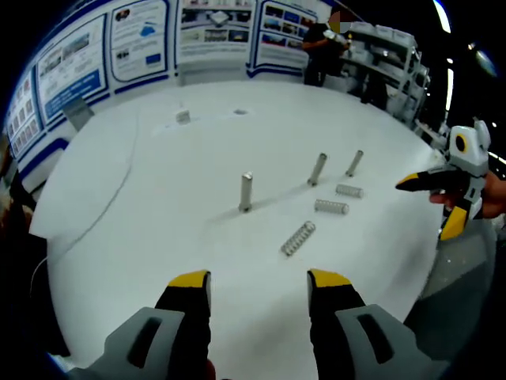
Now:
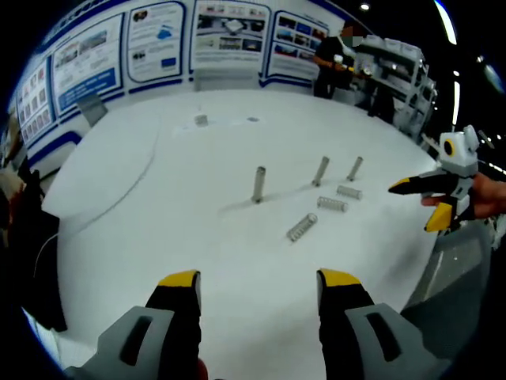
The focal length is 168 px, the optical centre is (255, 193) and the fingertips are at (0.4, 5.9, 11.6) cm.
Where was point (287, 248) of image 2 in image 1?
[282, 263]
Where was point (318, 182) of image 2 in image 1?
[314, 181]
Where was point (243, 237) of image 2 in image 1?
[231, 254]
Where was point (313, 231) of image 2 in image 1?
[310, 241]
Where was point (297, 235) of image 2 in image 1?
[293, 249]
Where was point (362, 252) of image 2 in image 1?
[365, 259]
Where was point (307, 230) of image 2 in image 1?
[305, 241]
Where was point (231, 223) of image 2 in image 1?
[217, 238]
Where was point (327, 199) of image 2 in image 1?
[326, 201]
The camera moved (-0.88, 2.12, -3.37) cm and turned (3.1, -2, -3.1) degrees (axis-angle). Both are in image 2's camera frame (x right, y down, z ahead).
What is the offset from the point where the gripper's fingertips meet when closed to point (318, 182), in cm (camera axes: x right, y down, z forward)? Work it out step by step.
In image 1: (314, 181)
Lens distortion: too large to triangulate
Depth by eye ≈ 29.5 cm
Right of the camera ≈ 11.5 cm
Down from the camera ≈ -2.1 cm
From the fingertips = (right, down, depth) − fingertips = (11.5, -2.1, 29.5) − (0.4, 5.9, 11.6) = (11.1, -8.0, 17.9) cm
Between the fingers? no
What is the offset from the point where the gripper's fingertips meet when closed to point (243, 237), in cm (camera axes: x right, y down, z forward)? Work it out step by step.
In image 1: (231, 254)
Lens distortion: too large to triangulate
Depth by eye ≈ 20.9 cm
Right of the camera = (x − centre x) × depth / focal length = (243 − 255) × 20.9 / 168 = -1.5 cm
Down from the camera = (y − centre y) × depth / focal length = (237 − 193) × 20.9 / 168 = 5.5 cm
From the fingertips = (right, down, depth) − fingertips = (-1.5, 5.5, 20.9) − (0.4, 5.9, 11.6) = (-1.9, -0.4, 9.3) cm
Between the fingers? no
